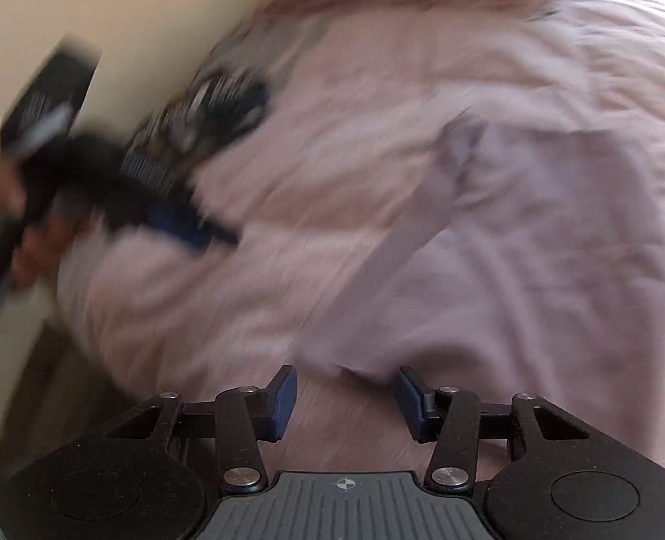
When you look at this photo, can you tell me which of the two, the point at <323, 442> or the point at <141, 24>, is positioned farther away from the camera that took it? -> the point at <141, 24>
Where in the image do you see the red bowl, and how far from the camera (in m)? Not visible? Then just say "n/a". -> n/a
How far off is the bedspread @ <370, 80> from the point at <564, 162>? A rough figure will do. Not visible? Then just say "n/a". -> 0.30 m
